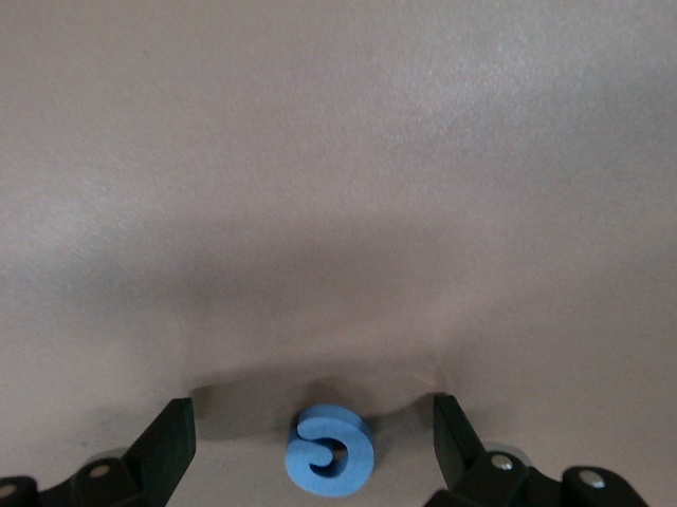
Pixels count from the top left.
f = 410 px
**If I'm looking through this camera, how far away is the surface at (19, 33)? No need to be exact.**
about 13 cm

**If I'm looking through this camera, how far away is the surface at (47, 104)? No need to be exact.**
about 13 cm

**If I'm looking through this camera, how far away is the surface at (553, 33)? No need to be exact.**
about 13 cm

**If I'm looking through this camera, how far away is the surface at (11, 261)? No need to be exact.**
about 14 cm

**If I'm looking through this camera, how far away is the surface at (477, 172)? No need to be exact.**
about 13 cm

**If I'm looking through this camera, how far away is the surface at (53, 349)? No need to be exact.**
about 15 cm

